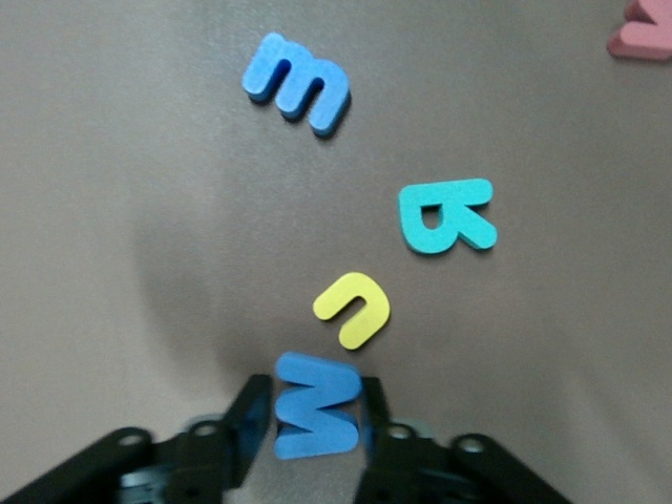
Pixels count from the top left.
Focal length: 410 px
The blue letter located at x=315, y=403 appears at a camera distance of 14.9 cm.
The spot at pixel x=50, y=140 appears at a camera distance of 15.5 cm.
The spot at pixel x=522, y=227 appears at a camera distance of 15.6 cm.
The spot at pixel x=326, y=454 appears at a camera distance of 15.8 cm.
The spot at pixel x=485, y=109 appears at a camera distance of 15.5 cm.
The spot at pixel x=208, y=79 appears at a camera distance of 15.4 cm.
